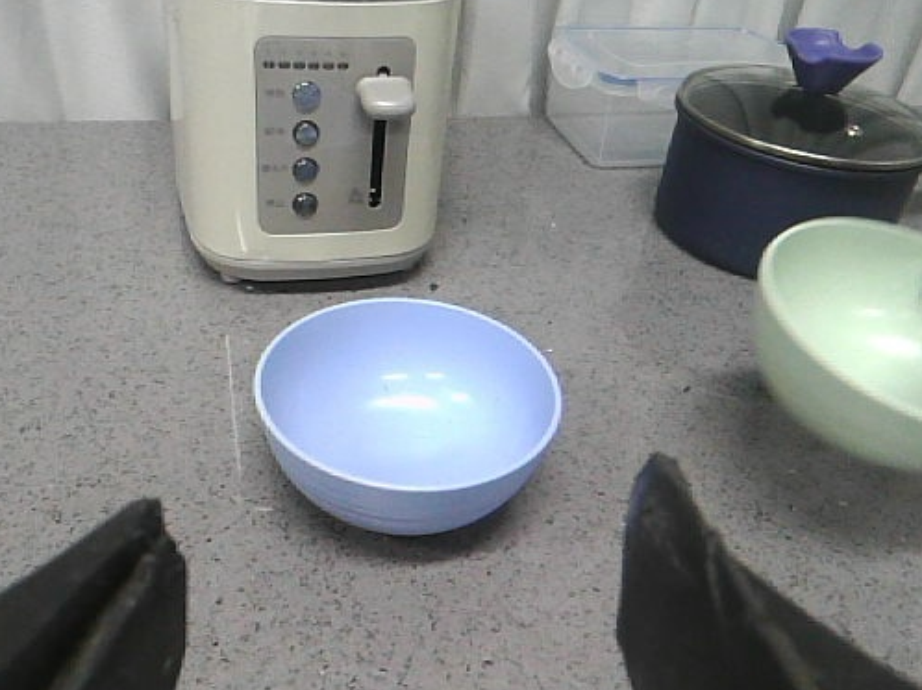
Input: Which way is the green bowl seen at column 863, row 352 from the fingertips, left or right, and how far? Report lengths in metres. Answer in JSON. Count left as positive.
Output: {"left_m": -0.217}
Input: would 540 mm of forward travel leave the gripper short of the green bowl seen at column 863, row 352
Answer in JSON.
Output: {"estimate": false}
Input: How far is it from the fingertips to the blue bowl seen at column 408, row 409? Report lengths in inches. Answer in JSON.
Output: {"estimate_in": 13.3}
